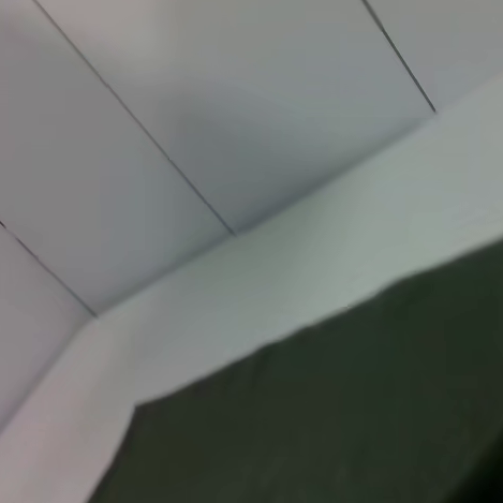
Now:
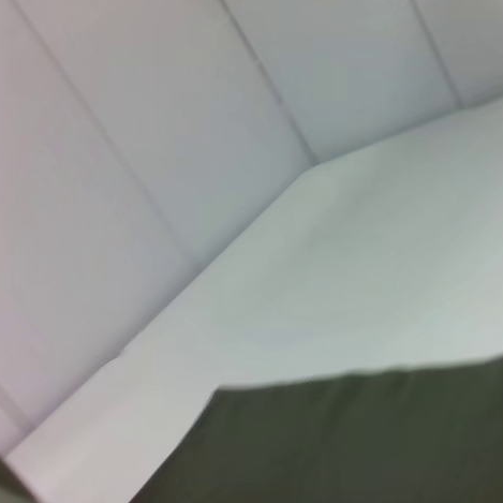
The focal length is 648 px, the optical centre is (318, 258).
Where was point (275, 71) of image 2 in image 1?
[27, 226]
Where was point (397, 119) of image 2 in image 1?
[175, 253]
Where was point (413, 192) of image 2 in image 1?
[201, 332]
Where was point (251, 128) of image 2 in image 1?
[10, 293]
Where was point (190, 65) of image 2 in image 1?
out of view
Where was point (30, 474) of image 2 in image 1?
out of view
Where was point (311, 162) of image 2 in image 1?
[88, 313]
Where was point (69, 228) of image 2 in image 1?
out of view
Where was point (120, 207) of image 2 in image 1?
out of view
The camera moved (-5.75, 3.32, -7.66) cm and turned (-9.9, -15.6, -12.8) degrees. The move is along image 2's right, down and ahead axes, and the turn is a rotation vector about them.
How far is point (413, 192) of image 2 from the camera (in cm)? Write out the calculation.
Same point in image 1: (201, 332)
Lens distortion: small
With the camera's turn undone = (201, 332) rotated by (9.9, 15.6, 12.8) degrees = (377, 212)
Disparity in x = 377 - 413 = -36 px
Pixels from centre = 377 - 318 = 59 px
Depth = (focal length * move right - pixels from centre * move ahead) / disparity = (648 * (-5.75) - 59 * (-7.66)) / (-36) = (-3726 - (-451.94)) / (-36) = -3274.06 / (-36) = 90.9 cm
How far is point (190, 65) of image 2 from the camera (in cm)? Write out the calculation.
Same point in image 1: out of view, so can't triangulate
Estimated depth: about 122.6 cm
